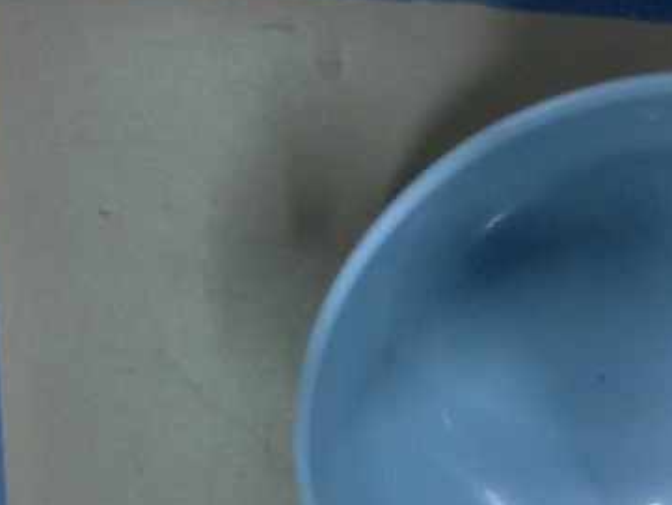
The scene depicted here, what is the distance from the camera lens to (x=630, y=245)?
192mm

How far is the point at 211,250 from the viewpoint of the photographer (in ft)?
0.68

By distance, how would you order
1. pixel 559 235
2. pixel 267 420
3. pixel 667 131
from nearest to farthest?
pixel 667 131, pixel 559 235, pixel 267 420

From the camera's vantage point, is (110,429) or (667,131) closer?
(667,131)

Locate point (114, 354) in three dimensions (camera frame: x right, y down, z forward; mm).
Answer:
(-55, 25, 216)

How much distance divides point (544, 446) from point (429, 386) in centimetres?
3.4

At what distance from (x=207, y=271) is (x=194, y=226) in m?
0.01

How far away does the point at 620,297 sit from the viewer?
0.20m

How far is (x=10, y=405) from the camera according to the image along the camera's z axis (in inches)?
8.70

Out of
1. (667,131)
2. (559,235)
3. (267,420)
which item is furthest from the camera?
(267,420)

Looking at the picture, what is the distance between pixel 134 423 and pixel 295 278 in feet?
0.19

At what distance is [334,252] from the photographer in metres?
0.21

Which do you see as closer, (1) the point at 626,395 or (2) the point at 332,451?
(2) the point at 332,451

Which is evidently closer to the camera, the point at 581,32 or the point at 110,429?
the point at 581,32

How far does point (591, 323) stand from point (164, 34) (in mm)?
117

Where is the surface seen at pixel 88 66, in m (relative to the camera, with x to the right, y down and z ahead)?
(-0.055, -0.041, 0.194)

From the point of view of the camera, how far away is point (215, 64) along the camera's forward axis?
19.3cm

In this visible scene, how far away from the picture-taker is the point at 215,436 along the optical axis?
0.729 ft

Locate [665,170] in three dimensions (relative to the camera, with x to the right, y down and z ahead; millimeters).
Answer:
(70, -17, 181)

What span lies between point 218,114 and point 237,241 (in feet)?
0.10

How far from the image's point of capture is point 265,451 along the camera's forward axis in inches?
8.79

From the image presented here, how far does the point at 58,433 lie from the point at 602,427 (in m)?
0.14

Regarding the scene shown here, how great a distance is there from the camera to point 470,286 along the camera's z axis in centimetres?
19.4
